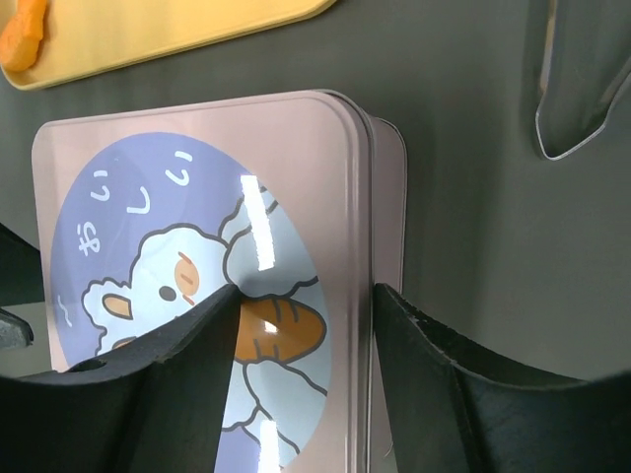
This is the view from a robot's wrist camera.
Measured in 3D, the distance from the spot at pixel (304, 323) to the spot at pixel (485, 227) is 9 cm.
The z-distance from the camera to the spot at pixel (293, 457) is 15 cm.
Comparing how far the spot at pixel (140, 428) and the spot at pixel (304, 323) are from the camera, the farther is the spot at pixel (304, 323).
The distance between the lens and the spot at pixel (93, 292) is 19 cm.
From the look of it, the spot at pixel (485, 227) is 17 cm from the camera.
